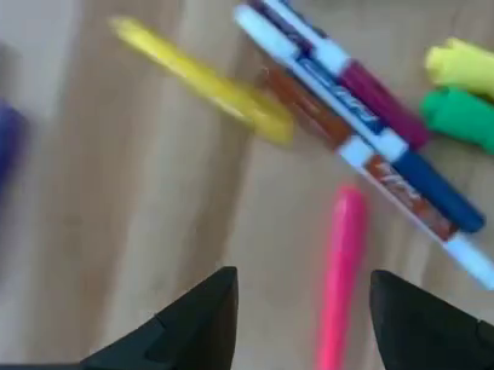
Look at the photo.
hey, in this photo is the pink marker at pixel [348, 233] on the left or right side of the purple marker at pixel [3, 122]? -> right
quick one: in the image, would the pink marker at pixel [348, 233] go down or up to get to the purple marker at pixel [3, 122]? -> up
